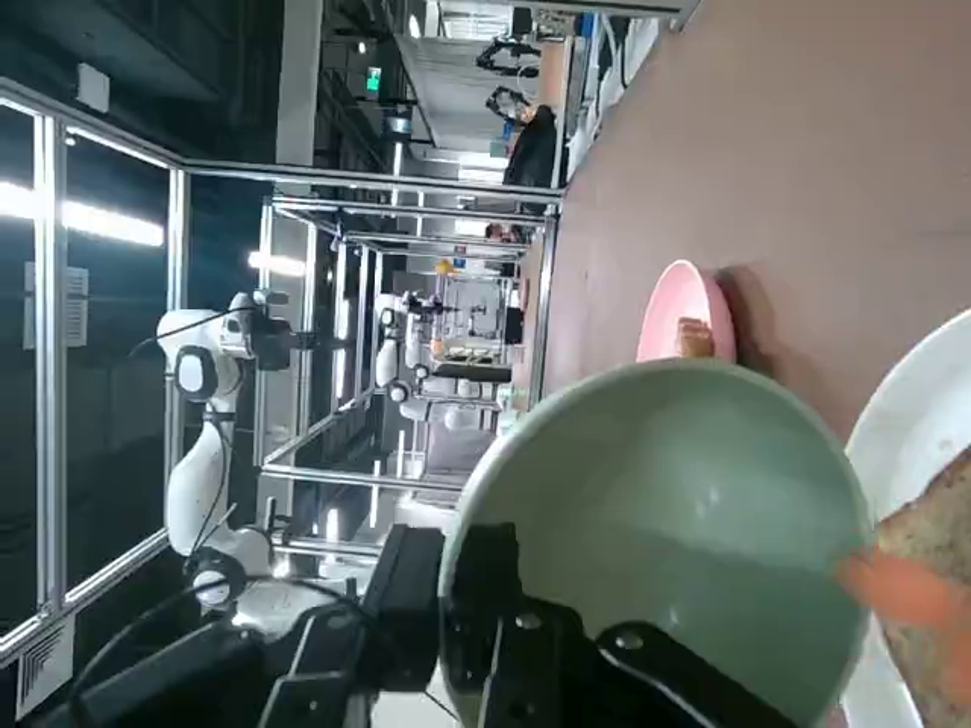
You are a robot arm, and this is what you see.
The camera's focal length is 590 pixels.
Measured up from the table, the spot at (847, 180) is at 0 cm.
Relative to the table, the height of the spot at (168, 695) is 21 cm.
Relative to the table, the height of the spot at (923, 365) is 2 cm.
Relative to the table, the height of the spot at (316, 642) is 19 cm.
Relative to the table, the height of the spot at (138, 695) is 21 cm.
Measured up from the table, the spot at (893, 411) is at 2 cm.
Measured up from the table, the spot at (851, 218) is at 0 cm.
